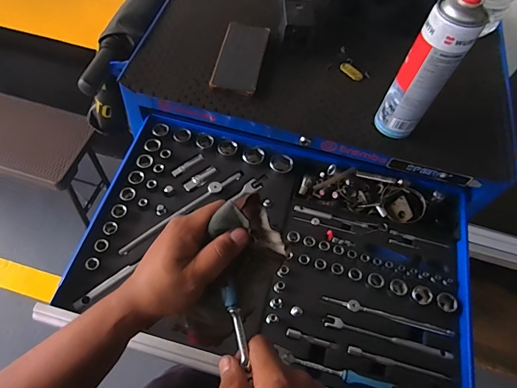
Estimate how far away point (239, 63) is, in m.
0.638
